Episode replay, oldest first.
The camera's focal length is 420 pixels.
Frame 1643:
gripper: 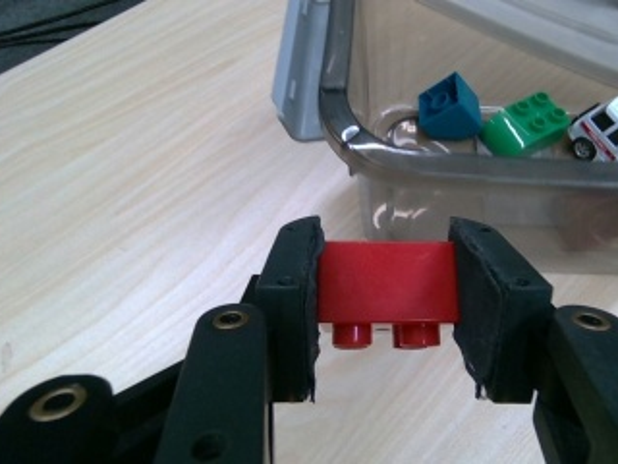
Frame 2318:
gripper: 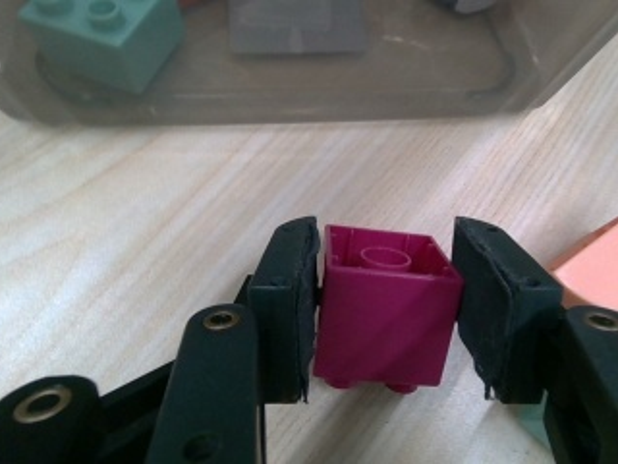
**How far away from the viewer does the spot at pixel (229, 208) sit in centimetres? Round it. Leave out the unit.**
13

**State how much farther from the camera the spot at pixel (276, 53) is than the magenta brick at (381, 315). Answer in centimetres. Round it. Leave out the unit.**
7

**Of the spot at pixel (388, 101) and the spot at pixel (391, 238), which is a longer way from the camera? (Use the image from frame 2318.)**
spot at pixel (388, 101)

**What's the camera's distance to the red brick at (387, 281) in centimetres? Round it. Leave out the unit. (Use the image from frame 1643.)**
9

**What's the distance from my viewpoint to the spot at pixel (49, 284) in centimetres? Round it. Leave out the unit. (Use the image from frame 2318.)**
12

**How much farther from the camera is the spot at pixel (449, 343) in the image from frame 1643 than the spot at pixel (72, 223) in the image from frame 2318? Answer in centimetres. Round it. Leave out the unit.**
10

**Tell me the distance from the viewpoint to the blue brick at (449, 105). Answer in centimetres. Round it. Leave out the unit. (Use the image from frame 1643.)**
27

